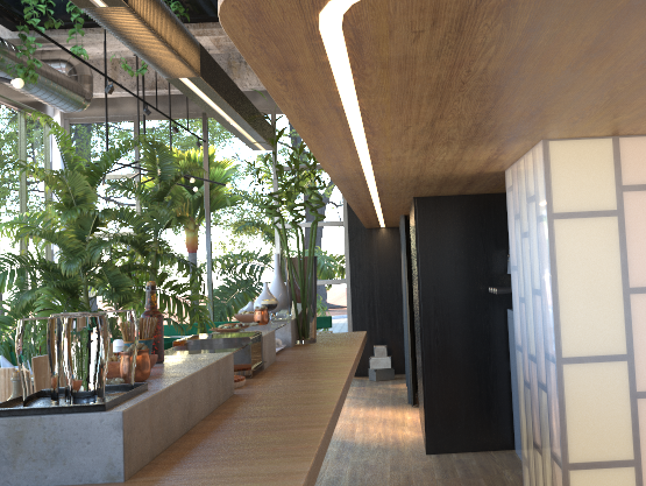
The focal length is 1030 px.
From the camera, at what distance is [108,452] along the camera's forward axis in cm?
234

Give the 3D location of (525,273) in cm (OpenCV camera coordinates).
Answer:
(109, 16, 553)

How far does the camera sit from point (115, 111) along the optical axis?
14.8 meters

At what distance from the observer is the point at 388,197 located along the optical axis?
8171 millimetres

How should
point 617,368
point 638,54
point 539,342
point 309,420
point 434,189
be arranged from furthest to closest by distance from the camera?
point 434,189
point 539,342
point 617,368
point 309,420
point 638,54

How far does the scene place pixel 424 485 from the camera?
7.10 meters

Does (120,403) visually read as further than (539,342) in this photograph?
No

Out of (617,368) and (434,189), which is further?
(434,189)

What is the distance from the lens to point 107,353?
243 cm

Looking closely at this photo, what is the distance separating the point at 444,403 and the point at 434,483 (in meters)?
1.14

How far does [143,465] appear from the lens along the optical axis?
2505 millimetres

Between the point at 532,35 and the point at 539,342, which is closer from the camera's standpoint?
the point at 532,35

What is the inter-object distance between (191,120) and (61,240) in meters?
4.28

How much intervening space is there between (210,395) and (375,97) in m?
1.09

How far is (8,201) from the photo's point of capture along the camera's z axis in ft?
43.4

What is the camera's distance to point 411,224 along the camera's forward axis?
9565 mm

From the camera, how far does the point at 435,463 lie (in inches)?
309

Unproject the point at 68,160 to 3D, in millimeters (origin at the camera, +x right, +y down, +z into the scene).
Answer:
(-2742, -906, 11438)

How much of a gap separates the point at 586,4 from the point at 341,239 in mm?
12502

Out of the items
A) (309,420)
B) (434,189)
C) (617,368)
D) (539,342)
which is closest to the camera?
(309,420)

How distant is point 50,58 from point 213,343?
9.48 m

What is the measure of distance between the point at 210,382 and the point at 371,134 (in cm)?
134

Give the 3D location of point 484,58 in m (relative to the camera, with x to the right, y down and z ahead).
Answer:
(0.43, -0.49, 2.73)
